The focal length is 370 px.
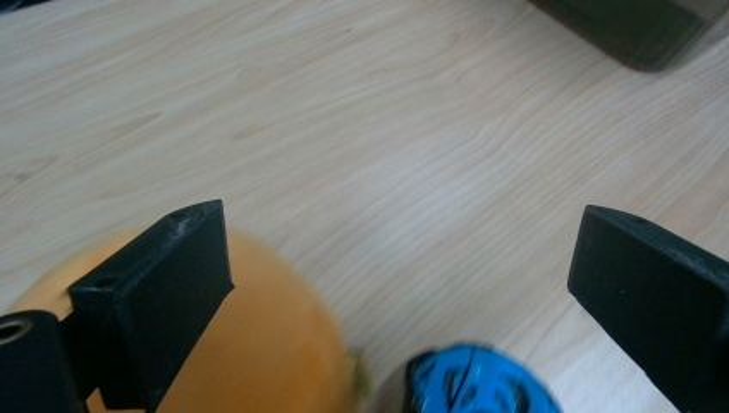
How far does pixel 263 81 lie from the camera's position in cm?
29.6

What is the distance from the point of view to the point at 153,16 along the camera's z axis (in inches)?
13.36

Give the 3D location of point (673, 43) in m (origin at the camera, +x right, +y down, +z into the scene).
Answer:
(0.257, -0.136, 0.309)

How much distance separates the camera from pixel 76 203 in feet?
0.773

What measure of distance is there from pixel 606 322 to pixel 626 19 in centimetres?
36.0

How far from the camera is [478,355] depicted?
0.570 feet

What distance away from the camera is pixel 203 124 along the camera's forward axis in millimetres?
272

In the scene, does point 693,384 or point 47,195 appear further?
point 47,195

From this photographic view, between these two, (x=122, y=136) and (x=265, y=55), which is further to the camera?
(x=265, y=55)

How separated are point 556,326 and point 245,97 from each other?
26.1cm

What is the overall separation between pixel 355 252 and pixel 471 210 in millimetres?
80

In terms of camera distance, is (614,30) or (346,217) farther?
(614,30)

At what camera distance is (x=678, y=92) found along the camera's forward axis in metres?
0.301

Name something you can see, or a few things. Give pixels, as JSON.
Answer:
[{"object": "ball", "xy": [284, 343]}]

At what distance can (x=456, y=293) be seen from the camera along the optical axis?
21.0 cm

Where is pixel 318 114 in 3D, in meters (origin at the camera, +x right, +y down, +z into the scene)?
(-0.034, -0.069, 0.279)

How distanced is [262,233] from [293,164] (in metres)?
0.055

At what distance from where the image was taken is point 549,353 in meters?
0.194
